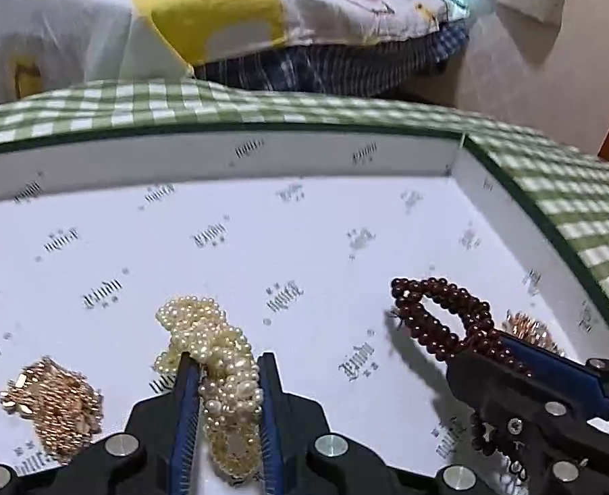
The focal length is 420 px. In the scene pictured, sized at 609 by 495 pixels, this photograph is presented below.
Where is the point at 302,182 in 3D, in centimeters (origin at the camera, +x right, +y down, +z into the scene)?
(-0.1, -3.8, 24.1)

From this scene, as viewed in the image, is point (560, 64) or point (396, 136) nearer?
point (396, 136)

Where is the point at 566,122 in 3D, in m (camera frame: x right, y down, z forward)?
(1.048, -0.485, 1.345)

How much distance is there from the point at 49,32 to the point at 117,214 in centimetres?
35.0

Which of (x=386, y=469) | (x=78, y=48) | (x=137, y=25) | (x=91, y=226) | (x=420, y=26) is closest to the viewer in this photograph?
(x=386, y=469)

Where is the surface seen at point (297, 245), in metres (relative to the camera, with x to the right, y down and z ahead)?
(-0.003, -0.001, 0.201)

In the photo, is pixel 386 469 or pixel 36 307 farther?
pixel 36 307

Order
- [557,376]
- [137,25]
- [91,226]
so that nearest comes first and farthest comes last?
[557,376] < [91,226] < [137,25]

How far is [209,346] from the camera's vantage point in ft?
0.371

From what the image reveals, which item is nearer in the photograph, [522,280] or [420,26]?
[522,280]

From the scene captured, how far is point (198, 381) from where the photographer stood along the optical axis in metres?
0.106

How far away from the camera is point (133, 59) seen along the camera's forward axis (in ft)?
1.101

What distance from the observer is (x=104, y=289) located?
6.23 inches

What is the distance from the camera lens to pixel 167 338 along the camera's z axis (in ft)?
0.488

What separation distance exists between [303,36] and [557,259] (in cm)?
46.6

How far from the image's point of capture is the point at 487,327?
0.149 meters

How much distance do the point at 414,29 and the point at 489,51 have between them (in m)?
0.631

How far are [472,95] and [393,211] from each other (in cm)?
154.0

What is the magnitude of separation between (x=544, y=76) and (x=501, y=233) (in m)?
1.486

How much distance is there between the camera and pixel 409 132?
254 mm

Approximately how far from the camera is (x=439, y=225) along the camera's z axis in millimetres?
238

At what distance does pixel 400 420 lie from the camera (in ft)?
0.471
